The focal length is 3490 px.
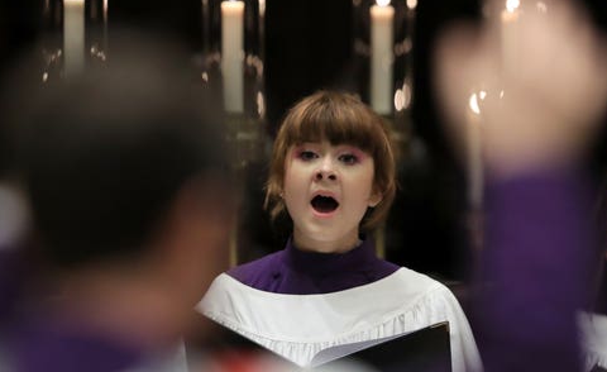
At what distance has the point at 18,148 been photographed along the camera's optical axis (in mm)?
3457

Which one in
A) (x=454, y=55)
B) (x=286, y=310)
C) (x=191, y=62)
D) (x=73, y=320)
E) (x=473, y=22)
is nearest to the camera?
(x=73, y=320)

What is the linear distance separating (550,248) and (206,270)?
750 mm

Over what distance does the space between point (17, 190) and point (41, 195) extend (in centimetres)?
18

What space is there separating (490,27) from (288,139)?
3.36 feet

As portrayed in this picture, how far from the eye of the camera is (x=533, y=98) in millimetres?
4337

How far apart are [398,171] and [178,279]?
595 centimetres

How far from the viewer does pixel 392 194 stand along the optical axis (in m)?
7.55

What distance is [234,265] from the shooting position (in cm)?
794

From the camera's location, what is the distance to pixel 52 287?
3.49 m

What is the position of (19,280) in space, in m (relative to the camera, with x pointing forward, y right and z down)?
(3.53, -0.29, 0.10)

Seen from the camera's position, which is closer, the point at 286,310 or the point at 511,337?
the point at 511,337

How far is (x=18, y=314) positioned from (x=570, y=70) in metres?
1.23

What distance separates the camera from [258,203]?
8.72 m

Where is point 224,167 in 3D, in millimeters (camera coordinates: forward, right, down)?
(3730, -84, -20)

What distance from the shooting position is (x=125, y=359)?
3.27 m

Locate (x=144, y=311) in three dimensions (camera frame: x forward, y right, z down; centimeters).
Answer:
(338, -15, 12)

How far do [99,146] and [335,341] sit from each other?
12.4 feet

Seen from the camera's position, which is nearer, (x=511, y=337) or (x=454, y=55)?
(x=511, y=337)

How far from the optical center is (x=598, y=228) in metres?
8.83

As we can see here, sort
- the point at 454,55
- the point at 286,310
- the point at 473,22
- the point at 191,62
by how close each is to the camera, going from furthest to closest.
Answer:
1. the point at 473,22
2. the point at 286,310
3. the point at 454,55
4. the point at 191,62

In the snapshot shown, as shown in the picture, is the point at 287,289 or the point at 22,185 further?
the point at 287,289

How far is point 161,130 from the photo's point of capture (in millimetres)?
3436
